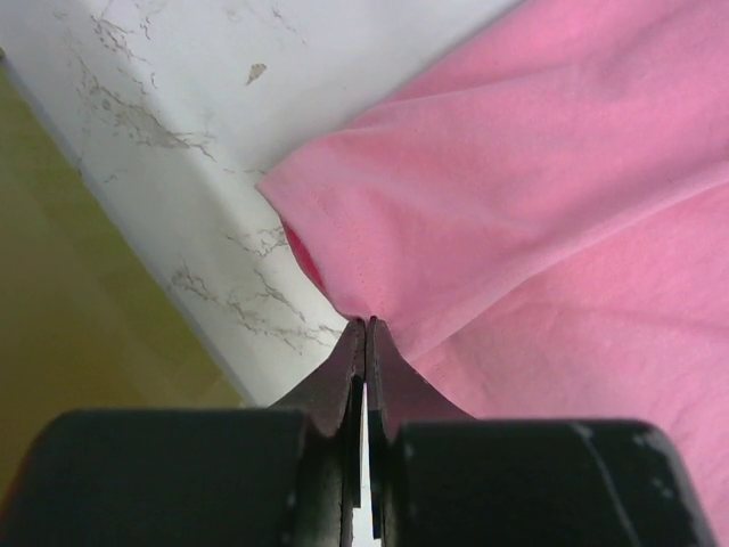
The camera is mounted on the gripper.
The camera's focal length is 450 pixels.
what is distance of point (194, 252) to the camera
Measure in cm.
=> Roughly 23.5 centimetres from the viewpoint.
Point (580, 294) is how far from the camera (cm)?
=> Estimated at 22.5 centimetres.
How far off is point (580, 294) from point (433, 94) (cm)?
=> Roughly 12.3 centimetres in a straight line.
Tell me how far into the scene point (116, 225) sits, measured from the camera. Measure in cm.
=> Close to 23.5 centimetres.
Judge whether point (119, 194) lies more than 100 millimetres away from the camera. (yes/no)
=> Yes.
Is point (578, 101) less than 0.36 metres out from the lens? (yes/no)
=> Yes.
